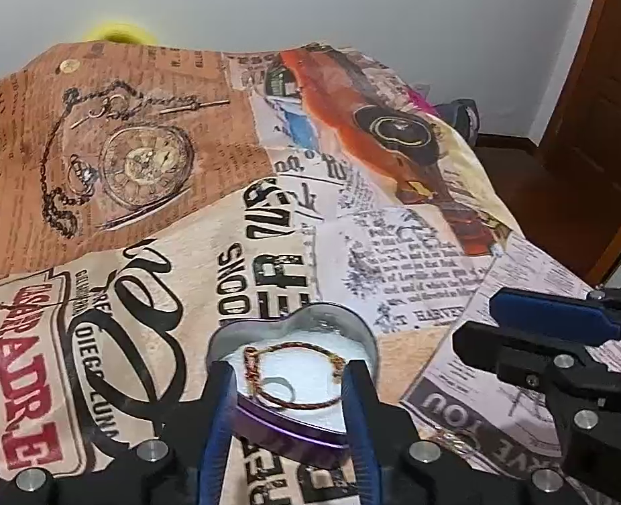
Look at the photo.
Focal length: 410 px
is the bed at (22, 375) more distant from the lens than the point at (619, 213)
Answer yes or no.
no
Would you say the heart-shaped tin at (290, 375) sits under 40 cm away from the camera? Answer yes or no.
yes
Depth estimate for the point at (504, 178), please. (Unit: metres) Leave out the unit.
1.800
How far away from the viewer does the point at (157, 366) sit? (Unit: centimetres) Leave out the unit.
25.9
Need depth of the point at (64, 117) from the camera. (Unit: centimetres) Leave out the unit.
45.8
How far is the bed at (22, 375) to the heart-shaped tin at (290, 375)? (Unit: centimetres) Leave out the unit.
17.9
